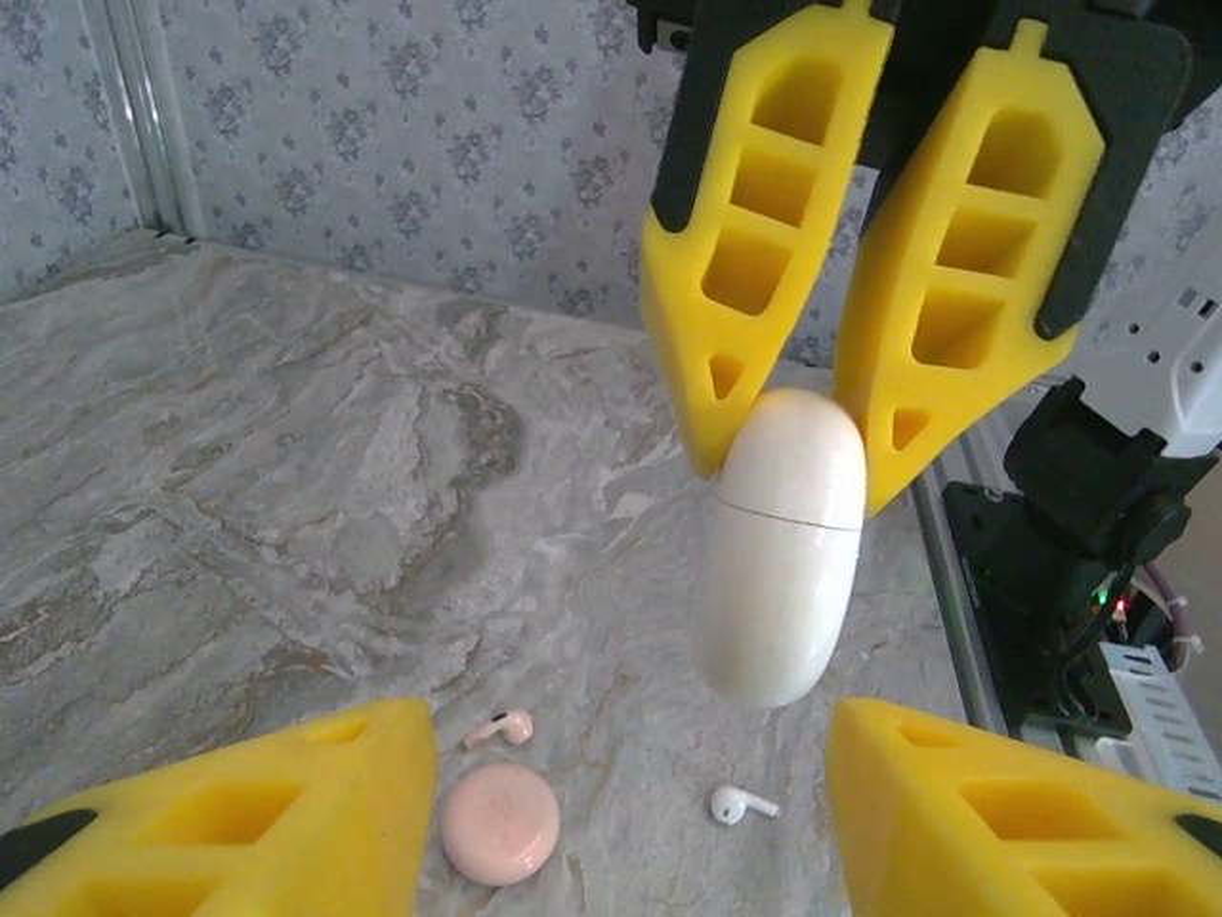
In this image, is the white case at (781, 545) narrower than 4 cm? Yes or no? yes
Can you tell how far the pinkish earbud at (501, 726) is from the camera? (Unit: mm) 353 mm
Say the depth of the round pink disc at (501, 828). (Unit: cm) 30.8 cm
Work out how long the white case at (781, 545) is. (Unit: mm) 45 mm
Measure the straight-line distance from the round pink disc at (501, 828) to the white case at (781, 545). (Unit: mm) 265 mm
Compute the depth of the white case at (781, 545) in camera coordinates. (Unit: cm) 9.5 cm
